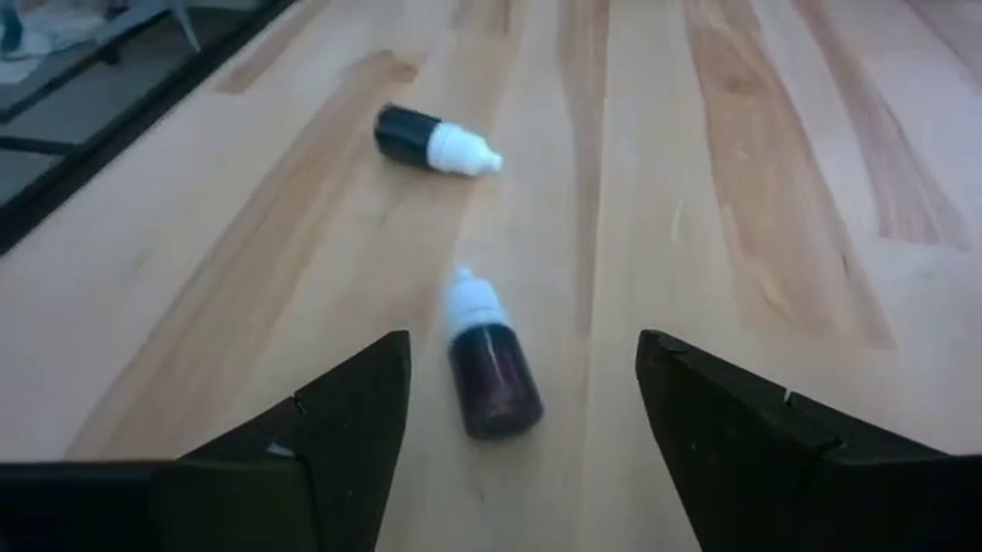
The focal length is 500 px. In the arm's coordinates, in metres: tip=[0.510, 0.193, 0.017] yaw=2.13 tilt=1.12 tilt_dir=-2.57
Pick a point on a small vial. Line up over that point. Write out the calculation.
Small vial: pixel (493, 376)
Going straight down, the gripper lands at: (534, 381)
Gap right in the image ≈ -0.010 m
Gap up in the image ≈ 0.001 m
Image right, in the arm's axes = (cos(yaw), sin(yaw)) = (cos(2.13), sin(2.13)) = (-0.531, 0.848)
Image up, in the arm's axes = (-sin(yaw), cos(yaw)) = (-0.848, -0.531)
Move = gap right × image right + gap up × image up = -0.010 × (-0.531, 0.848) + 0.001 × (-0.848, -0.531) = (0.004, -0.009) m
Target = tip + move = (0.510, 0.193) + (0.004, -0.009) = (0.514, 0.184) m
Length of the move = √(0.004² + (-0.009)²) = 0.010 m
Lined up before the move (within 0.02 m)? 0.010 < 0.02, so yes
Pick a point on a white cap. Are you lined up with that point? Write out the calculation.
White cap: pixel (476, 308)
Going straight down, the gripper lands at: (534, 381)
Gap right in the image ≈ -0.014 m
Gap up in the image ≈ 0.021 m
Image right, in the arm's axes = (cos(yaw), sin(yaw)) = (cos(2.13), sin(2.13)) = (-0.531, 0.848)
Image up, in the arm's axes = (-sin(yaw), cos(yaw)) = (-0.848, -0.531)
Move = gap right × image right + gap up × image up = -0.014 × (-0.531, 0.848) + 0.021 × (-0.848, -0.531) = (-0.010, -0.023) m
Target = tip + move = (0.510, 0.193) + (-0.010, -0.023) = (0.500, 0.170) m
Length of the move = √((-0.010)² + (-0.023)²) = 0.025 m
Lined up (within 0.02 m)? 0.025 ≥ 0.02, so no
